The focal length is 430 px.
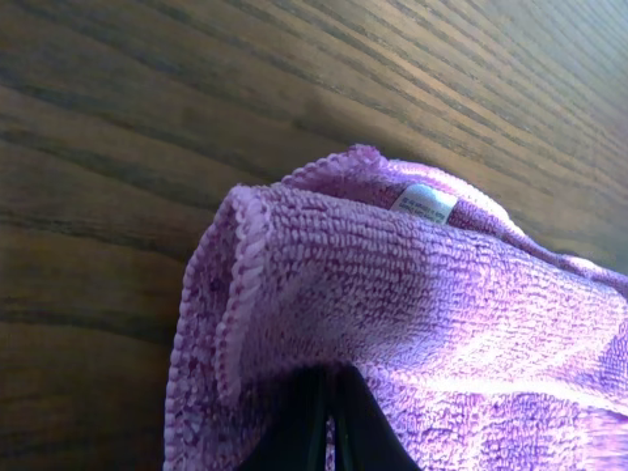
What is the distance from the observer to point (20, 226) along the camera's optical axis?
0.07 metres

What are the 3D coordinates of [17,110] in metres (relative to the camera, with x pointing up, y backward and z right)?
(0.019, -0.066, -0.046)

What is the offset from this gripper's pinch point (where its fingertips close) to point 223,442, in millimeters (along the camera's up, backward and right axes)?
(-6, 14, -19)

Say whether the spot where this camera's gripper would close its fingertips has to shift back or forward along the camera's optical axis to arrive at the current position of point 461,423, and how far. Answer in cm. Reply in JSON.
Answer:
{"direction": "forward", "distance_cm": 2.4}

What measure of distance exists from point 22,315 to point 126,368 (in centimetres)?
1.8

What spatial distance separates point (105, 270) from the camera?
2.89 inches

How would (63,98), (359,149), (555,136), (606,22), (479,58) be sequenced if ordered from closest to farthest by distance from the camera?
(63,98), (359,149), (479,58), (555,136), (606,22)

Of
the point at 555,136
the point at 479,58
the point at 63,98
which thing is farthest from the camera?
the point at 555,136

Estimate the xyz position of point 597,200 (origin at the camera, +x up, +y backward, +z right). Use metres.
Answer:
(0.017, -0.204, 0.140)

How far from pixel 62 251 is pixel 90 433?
0.03m

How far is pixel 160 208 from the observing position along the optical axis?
7.9 cm

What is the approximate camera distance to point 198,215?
8.3cm

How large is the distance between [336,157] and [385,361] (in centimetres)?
4.9

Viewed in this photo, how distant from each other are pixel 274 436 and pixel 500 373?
8.5 centimetres

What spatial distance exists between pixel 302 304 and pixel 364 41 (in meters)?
0.07

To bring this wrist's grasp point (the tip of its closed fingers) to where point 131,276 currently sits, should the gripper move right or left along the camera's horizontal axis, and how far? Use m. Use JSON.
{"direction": "left", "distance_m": 0.034}

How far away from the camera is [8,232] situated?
65mm

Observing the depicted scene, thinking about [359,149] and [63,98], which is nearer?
[63,98]

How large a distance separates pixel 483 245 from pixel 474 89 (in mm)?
65

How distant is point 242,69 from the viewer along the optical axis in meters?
0.09

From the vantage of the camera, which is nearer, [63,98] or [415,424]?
[63,98]

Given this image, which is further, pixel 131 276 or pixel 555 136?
pixel 555 136

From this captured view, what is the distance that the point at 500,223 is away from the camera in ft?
0.44

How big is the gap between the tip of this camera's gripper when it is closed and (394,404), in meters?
0.02

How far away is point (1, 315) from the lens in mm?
65

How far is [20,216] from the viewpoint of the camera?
66 millimetres

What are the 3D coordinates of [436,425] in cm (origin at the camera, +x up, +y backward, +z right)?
(-5.2, -11.4, 3.3)
